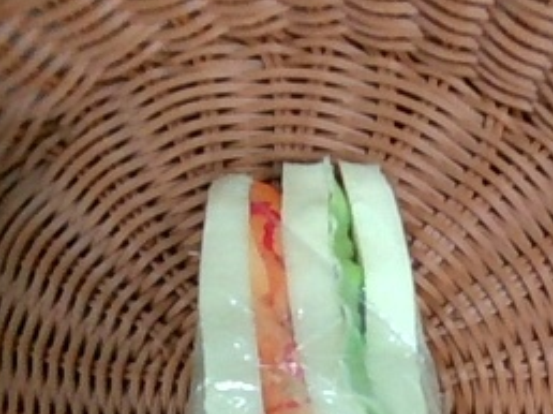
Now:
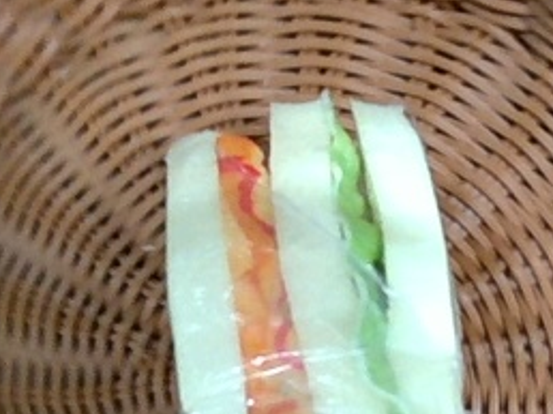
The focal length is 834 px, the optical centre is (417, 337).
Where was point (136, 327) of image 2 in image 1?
[159, 315]
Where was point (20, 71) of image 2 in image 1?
[118, 60]
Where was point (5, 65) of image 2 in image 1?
[107, 52]
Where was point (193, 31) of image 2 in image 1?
[286, 68]
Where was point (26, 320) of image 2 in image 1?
[60, 283]
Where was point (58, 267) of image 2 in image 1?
[104, 243]
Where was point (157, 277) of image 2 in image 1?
[191, 277]
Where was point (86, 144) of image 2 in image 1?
[160, 141]
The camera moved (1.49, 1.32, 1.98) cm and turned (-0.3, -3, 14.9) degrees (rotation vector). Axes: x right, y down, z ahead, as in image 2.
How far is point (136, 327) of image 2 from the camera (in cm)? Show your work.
Match in image 1: (159, 315)
Lens distortion: small
Corrected for the turn = (159, 315) rotated by (0.3, 3, -14.9) degrees = (208, 372)
Parallax in x = 208 - 136 = 72 px
Pixels from centre = 208 - 417 = -209 px
Depth = (focal length * move right - pixels from centre * move ahead) / parallax = (834 * 1.49 - (-209) * 1.98) / 72 = (1242.66 - (-413.82)) / 72 = 1656.48 / 72 = 23.0 cm
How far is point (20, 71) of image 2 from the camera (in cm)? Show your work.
Match in image 1: (118, 60)
Lens distortion: small
Corrected for the turn = (118, 60) rotated by (0.3, 3, -14.9) degrees = (105, 140)
Parallax in x = 105 - 20 = 85 px
Pixels from centre = 105 - 417 = -312 px
Depth = (focal length * move right - pixels from centre * move ahead) / parallax = (834 * 1.49 - (-312) * 1.98) / 85 = (1242.66 - (-617.76)) / 85 = 1860.42 / 85 = 21.9 cm
